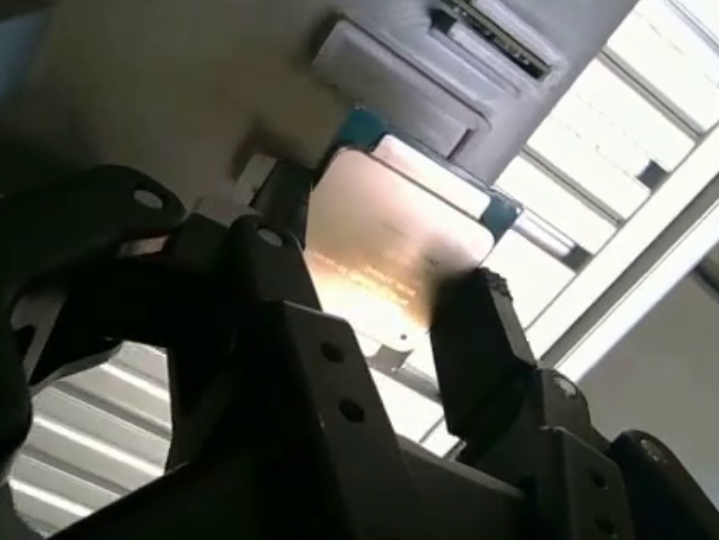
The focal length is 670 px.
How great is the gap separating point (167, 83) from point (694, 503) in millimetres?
181

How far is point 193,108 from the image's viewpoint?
0.21 m

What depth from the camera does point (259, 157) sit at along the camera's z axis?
0.21 m

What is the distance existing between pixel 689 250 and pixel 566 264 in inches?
1.86

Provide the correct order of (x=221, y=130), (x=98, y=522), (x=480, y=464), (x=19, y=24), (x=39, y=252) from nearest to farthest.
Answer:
(x=98, y=522)
(x=39, y=252)
(x=480, y=464)
(x=19, y=24)
(x=221, y=130)

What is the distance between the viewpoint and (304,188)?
0.452 feet

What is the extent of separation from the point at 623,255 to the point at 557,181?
4.2 centimetres

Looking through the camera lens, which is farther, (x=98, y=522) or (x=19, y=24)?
(x=19, y=24)

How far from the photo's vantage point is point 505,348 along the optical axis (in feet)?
0.42

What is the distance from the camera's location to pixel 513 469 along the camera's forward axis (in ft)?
0.34

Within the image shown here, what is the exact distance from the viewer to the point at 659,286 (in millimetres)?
259

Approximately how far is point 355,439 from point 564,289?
203 mm

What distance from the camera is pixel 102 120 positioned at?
0.21 m

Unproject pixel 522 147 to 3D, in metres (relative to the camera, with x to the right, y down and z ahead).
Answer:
(0.057, -0.043, 0.232)

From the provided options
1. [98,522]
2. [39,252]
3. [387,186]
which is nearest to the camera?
[98,522]

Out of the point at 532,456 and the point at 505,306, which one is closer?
the point at 532,456

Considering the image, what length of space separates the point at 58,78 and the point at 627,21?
0.591ft

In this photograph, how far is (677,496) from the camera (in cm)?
10.1

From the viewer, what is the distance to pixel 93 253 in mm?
92

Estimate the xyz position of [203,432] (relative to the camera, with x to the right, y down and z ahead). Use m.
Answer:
(-0.021, 0.022, 0.091)

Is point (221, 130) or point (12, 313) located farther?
point (221, 130)

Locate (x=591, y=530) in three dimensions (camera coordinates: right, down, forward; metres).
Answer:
(0.028, 0.031, 0.080)

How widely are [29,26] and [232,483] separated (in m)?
0.16
